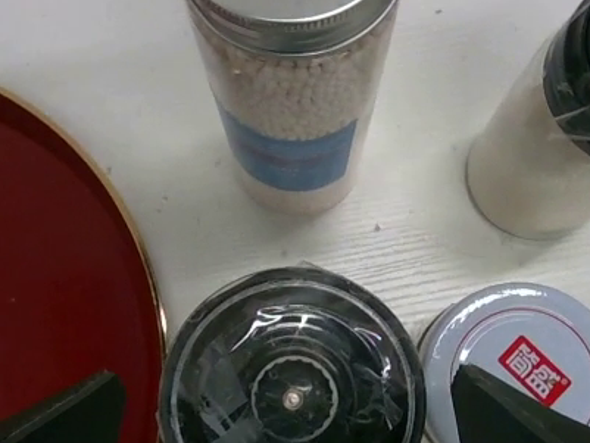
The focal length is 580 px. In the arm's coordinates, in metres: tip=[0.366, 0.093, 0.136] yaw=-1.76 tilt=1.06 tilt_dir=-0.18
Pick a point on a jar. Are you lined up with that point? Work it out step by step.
Jar: at (292, 24)
Spot straight below the gripper: (286, 383)
Error right in the image: about 0.003 m
Error up in the image: about 0.078 m
Image right, in the arm's axes = (cos(yaw), sin(yaw)) = (cos(-1.76), sin(-1.76)) = (-0.188, -0.982)
Image up, in the arm's axes = (-sin(yaw), cos(yaw)) = (0.982, -0.188)
Move = error right * image right + error up * image up = 0.003 * (-0.188, -0.982) + 0.078 * (0.982, -0.188) = (0.076, -0.018) m
Target = tip + move = (0.366, 0.093) + (0.076, -0.018) = (0.442, 0.075) m
Distance to move = sqrt(0.076^2 + (-0.018)^2) = 0.078 m
Lined up (within 0.02 m)? 0.078 >= 0.02, so no
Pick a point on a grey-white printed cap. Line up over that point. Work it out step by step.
Grey-white printed cap: at (536, 339)
Spot straight below the gripper: (286, 383)
Error right in the image: about 0.074 m
Error up in the image: about 0.013 m
Image right, in the arm's axes = (cos(yaw), sin(yaw)) = (cos(-1.76), sin(-1.76)) = (-0.188, -0.982)
Image up, in the arm's axes = (-sin(yaw), cos(yaw)) = (0.982, -0.188)
Move = error right * image right + error up * image up = 0.074 * (-0.188, -0.982) + 0.013 * (0.982, -0.188) = (-0.001, -0.075) m
Target = tip + move = (0.366, 0.093) + (-0.001, -0.075) = (0.365, 0.018) m
Distance to move = sqrt((-0.001)^2 + (-0.075)^2) = 0.075 m
Lined up already (within 0.02 m)? 0.075 >= 0.02, so no
